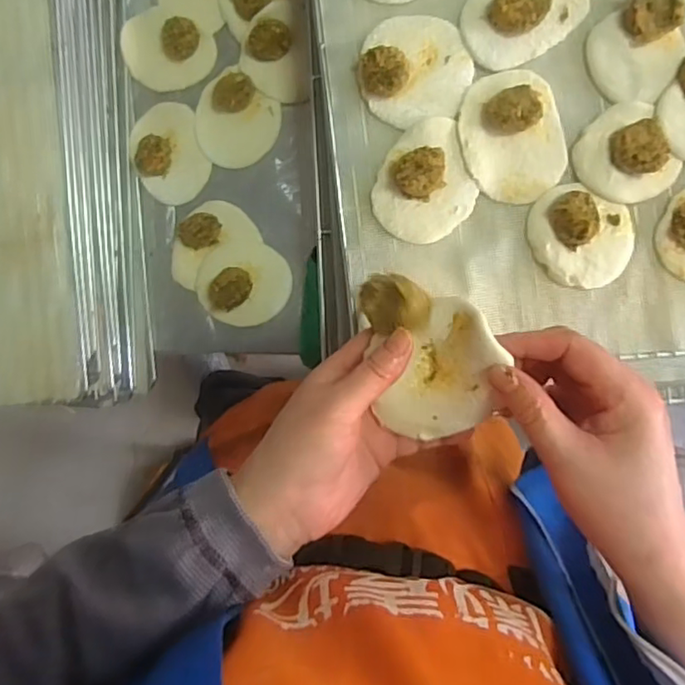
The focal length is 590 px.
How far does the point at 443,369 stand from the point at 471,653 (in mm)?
137

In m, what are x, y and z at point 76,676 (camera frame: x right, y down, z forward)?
(-0.134, 0.163, 0.311)

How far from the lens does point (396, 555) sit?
40.9 centimetres

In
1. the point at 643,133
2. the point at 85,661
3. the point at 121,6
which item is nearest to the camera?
the point at 85,661

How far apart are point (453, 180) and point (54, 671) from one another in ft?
1.386

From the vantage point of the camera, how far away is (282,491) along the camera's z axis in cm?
32.8

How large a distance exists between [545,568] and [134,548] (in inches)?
9.85

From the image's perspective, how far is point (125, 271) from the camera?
0.590m

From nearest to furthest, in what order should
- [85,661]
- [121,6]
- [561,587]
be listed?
[85,661] → [561,587] → [121,6]

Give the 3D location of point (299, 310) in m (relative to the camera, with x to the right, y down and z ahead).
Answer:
(-0.046, -0.036, 0.611)

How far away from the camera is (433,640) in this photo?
0.301m

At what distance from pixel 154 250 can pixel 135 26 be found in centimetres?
24.1

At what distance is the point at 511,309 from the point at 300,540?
272mm

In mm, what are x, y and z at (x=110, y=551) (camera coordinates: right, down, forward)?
(-130, 113, 336)

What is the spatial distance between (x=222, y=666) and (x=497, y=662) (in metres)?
0.122

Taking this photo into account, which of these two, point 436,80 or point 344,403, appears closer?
point 344,403

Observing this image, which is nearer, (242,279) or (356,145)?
(356,145)

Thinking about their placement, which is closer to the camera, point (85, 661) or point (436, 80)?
point (85, 661)

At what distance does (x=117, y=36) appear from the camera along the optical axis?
0.560 m

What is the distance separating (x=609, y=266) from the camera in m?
0.494

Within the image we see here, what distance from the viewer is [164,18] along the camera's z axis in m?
0.570

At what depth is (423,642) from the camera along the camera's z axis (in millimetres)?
299

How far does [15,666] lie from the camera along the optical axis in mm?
314
